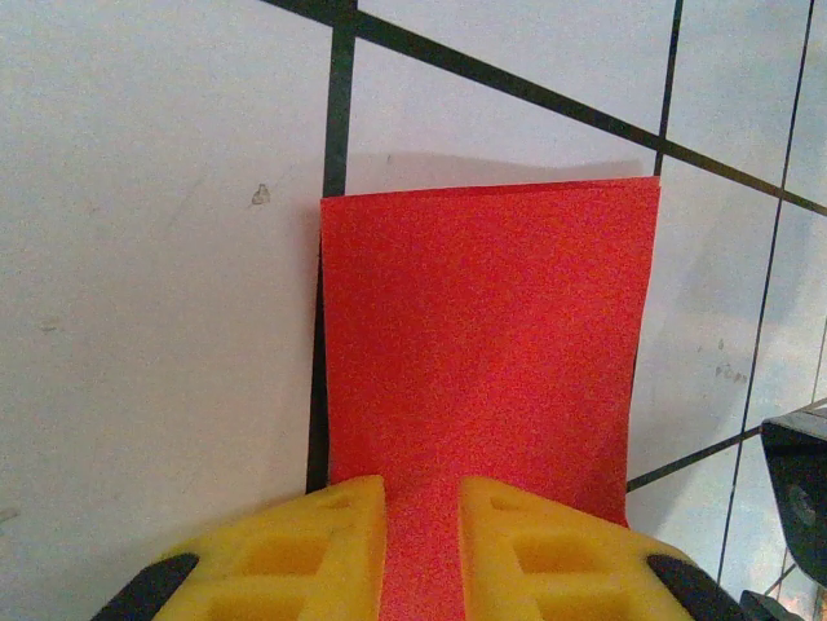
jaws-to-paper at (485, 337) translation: Right: 1.3 centimetres, up: 2.4 centimetres, forward: 1.8 centimetres.
